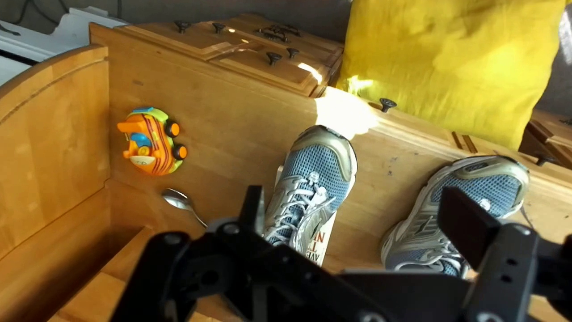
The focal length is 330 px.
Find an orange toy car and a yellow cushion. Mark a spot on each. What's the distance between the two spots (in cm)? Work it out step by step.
Orange toy car: at (154, 143), depth ~ 54.6 cm
Yellow cushion: at (447, 67), depth ~ 62.0 cm
Difference in the image plane ~ 54.3 cm
Depth difference = 62.0 - 54.6 = 7.4 cm
Straight-line distance = sqrt(difference in the image plane**2 + depth difference**2) = sqrt(54.3**2 + 7.4**2) = 54.8 cm
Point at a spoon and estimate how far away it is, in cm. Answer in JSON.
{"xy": [177, 198], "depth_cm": 63.2}
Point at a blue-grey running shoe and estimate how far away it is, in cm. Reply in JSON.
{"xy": [313, 179], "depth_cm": 43.6}
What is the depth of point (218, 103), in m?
0.538
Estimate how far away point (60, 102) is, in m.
0.492
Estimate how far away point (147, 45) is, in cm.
53.0
